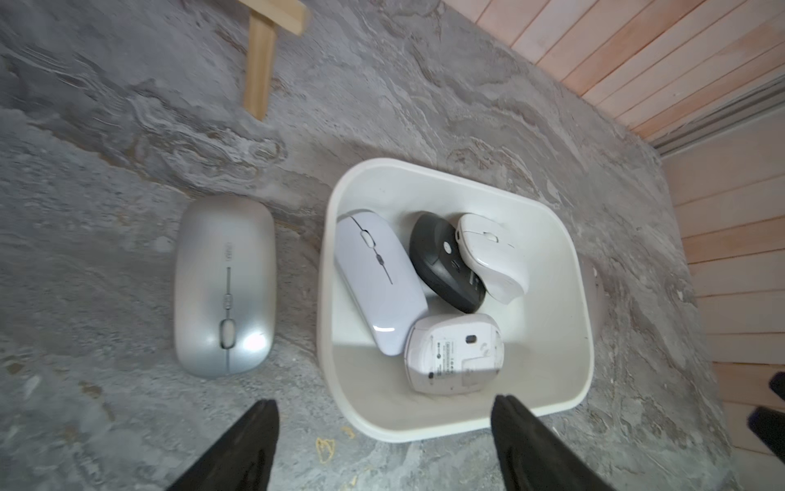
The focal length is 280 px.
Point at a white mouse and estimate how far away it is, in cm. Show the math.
Location: (492, 254)
Edges: (463, 215), (523, 294)
Size in the image = √((523 − 463)² + (294 − 215)²) = 99 px
True size ≈ 9.1 cm
Depth = focal length × true size ÷ size in the image = 280 × 9.1 ÷ 99 = 25.7 cm
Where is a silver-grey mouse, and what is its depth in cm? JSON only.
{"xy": [225, 270], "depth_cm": 16.8}
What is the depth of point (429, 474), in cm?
22.0
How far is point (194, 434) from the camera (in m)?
0.162
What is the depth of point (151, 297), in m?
0.168
